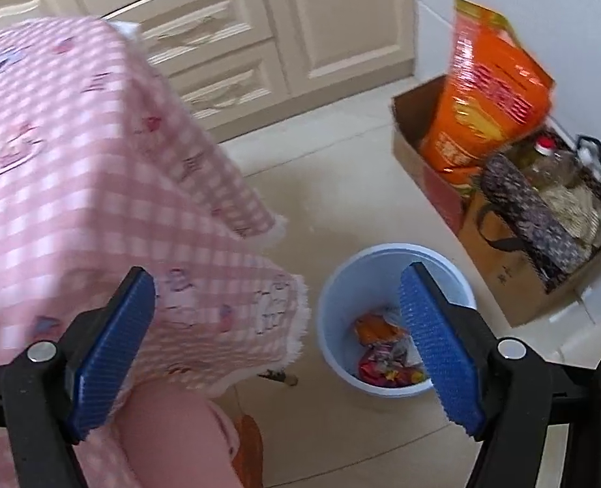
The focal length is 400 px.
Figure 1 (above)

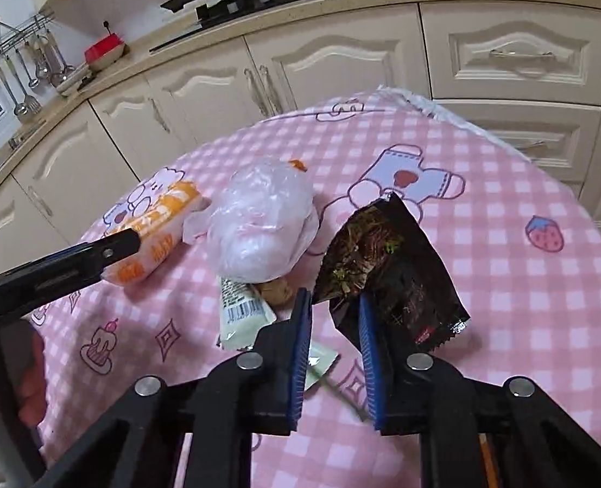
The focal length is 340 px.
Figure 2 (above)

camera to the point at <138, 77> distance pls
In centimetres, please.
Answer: 87.4
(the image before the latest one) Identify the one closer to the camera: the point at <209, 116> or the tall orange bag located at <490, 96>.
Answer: tall orange bag located at <490, 96>
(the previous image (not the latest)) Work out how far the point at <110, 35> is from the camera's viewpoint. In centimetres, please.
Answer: 29.7
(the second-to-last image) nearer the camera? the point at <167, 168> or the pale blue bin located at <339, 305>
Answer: point at <167, 168>
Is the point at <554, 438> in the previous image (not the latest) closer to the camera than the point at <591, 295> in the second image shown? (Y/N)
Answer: N
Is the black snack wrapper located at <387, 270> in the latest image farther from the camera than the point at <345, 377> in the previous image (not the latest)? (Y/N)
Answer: N
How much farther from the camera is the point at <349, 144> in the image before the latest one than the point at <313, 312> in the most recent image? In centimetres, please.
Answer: 89.8
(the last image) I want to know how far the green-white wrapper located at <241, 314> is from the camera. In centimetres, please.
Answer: 20.4
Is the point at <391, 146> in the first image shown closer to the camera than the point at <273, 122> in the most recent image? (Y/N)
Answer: N
